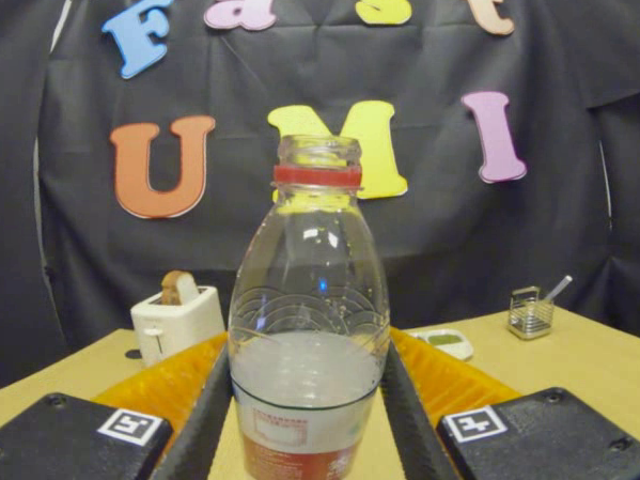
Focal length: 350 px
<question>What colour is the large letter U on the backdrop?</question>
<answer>Orange</answer>
<question>The bottle near (x=309, y=333): how much farther than the spot at pixel (x=83, y=419) (inches)? Just the number.</question>
<answer>1.6</answer>
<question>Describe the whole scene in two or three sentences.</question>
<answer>A gripper with two fingers is positioned around a clear, open bottle that is partly filled with cloudy liquid. Behind it on a table are a toy-like toaster with bread in it, a small dish and a little wire basket. Colourful cut-out letters decorate the dark cloth at the back.</answer>
<question>Of the white toaster near (x=175, y=322) and the spot at pixel (x=407, y=63), is the latter farther from the camera?</question>
<answer>Yes</answer>
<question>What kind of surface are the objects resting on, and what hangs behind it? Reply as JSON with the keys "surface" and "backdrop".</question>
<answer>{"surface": "light wood-coloured tabletop", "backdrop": "dark cloth"}</answer>
